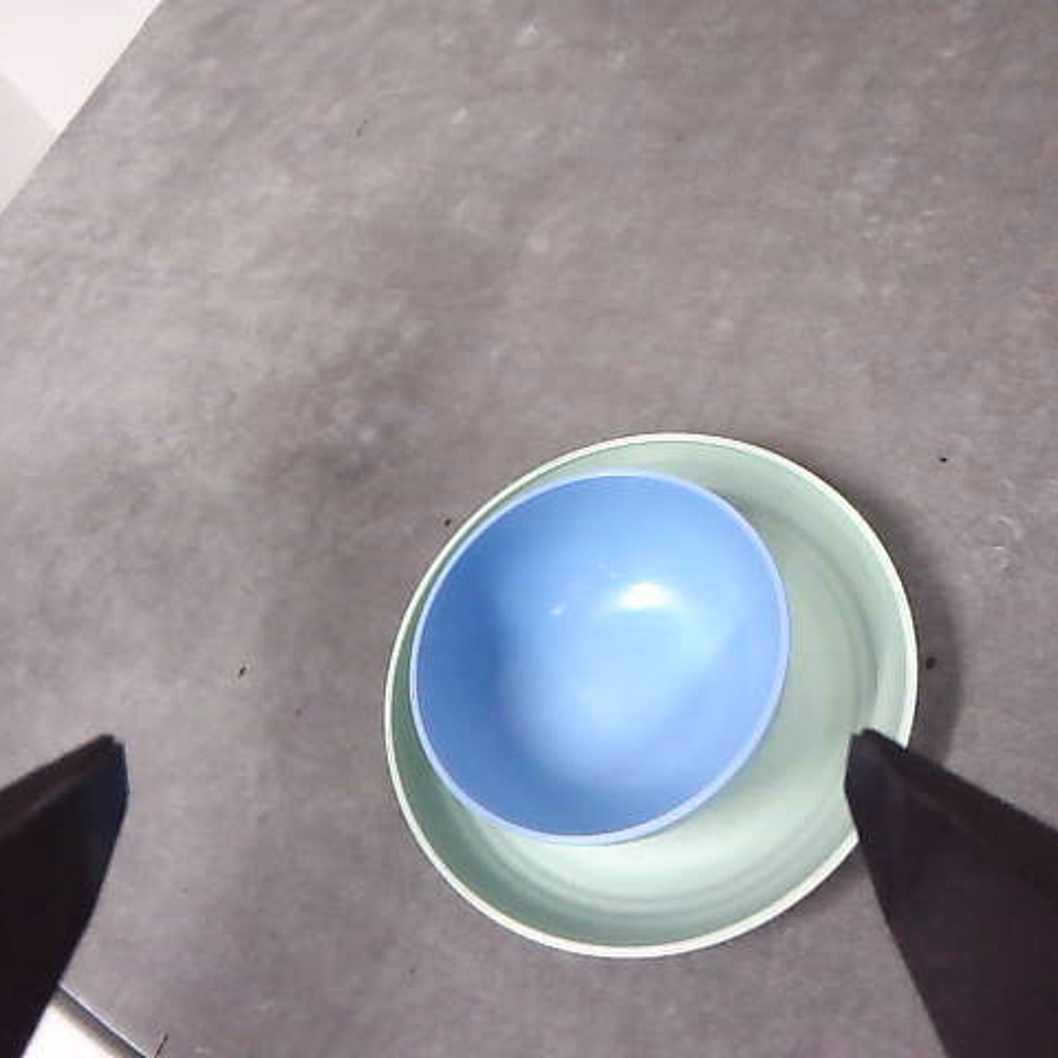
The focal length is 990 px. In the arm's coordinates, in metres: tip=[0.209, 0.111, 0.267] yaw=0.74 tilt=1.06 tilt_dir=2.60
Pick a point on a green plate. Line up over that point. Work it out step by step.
Green plate: pixel (686, 887)
Going straight down, the gripper lands at: (848, 1044)
Error right in the picture ≈ -0.043 m
Error up in the picture ≈ 0.049 m
Picture right, in the arm's axes = (cos(yaw), sin(yaw)) = (cos(0.74), sin(0.74)) = (0.738, 0.674)
Picture up, in the arm's axes = (-sin(yaw), cos(yaw)) = (-0.674, 0.738)
Move = error right × picture right + error up × picture up = -0.043 × (0.738, 0.674) + 0.049 × (-0.674, 0.738) = (-0.065, 0.007) m
Goal = tip + move = (0.209, 0.111) + (-0.065, 0.007) = (0.144, 0.118) m
Length of the move = √((-0.065)² + 0.007²) = 0.065 m
Lined up before the move (within 0.02 m)? 0.065 ≥ 0.02, so no
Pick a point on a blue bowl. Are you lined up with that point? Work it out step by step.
Blue bowl: pixel (598, 651)
Going straight down, the gripper lands at: (848, 1044)
Error right in the picture ≈ -0.065 m
Error up in the picture ≈ 0.139 m
Picture right, in the arm's axes = (cos(yaw), sin(yaw)) = (cos(0.74), sin(0.74)) = (0.738, 0.674)
Picture up, in the arm's axes = (-sin(yaw), cos(yaw)) = (-0.674, 0.738)
Move = error right × picture right + error up × picture up = -0.065 × (0.738, 0.674) + 0.139 × (-0.674, 0.738) = (-0.142, 0.059) m
Goal = tip + move = (0.209, 0.111) + (-0.142, 0.059) = (0.067, 0.170) m
Length of the move = √((-0.142)² + 0.059²) = 0.154 m
Lined up (within 0.02 m)? 0.154 ≥ 0.02, so no
